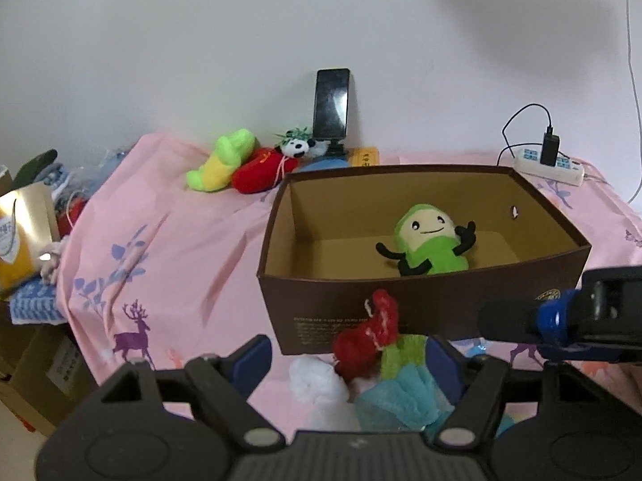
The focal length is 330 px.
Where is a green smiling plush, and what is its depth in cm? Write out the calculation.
Pixel: (431, 243)
Endpoints: (395, 240), (475, 236)
Apparent size = sqrt((475 - 395)^2 + (240 - 236)^2) = 80 px
Real size: about 9.2 cm
Distance from the camera = focal length * real size / apparent size = 330 * 9.2 / 80 = 37.9 cm
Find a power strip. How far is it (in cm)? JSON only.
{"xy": [567, 171], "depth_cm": 60.0}
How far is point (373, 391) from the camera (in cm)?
21.0
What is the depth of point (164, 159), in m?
0.629
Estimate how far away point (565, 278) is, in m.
0.277
